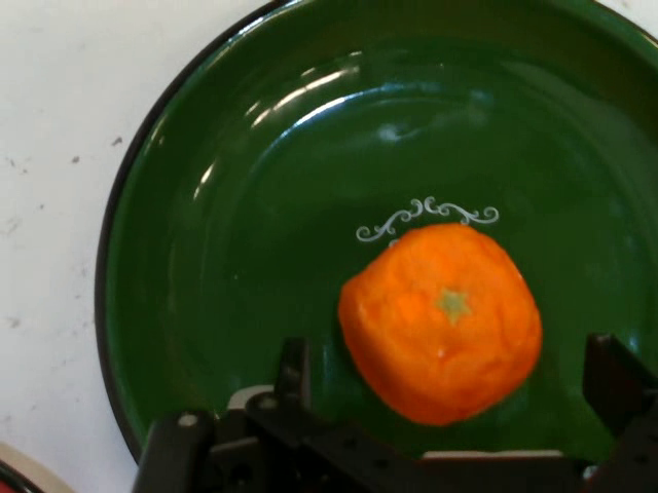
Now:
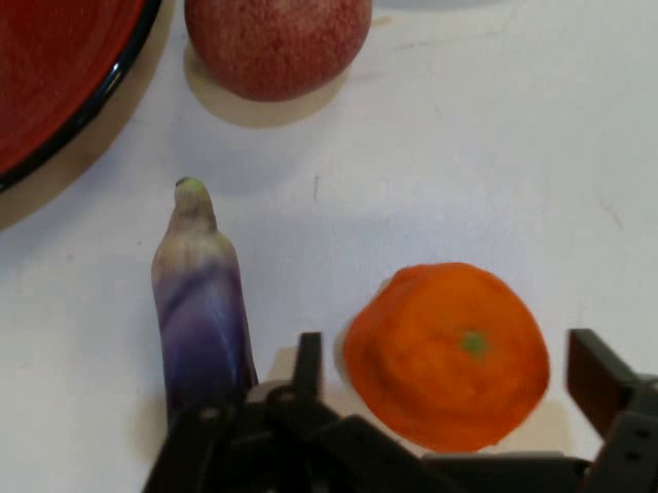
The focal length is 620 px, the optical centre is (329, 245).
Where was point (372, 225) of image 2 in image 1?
out of view
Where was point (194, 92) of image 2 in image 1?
out of view
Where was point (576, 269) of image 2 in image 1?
out of view
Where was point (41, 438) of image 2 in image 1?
out of view
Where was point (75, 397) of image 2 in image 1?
out of view
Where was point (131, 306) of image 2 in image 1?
out of view
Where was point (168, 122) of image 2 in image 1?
out of view
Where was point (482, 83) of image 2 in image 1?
out of view
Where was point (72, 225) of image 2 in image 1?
out of view
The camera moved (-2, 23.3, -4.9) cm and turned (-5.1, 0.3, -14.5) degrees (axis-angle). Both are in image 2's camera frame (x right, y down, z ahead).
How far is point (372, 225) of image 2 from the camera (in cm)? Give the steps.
Match in image 1: out of view, so can't triangulate
Depth by eye ≈ 24.8 cm
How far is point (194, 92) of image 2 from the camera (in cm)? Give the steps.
Match in image 1: out of view, so can't triangulate
Depth by eye ≈ 25.6 cm
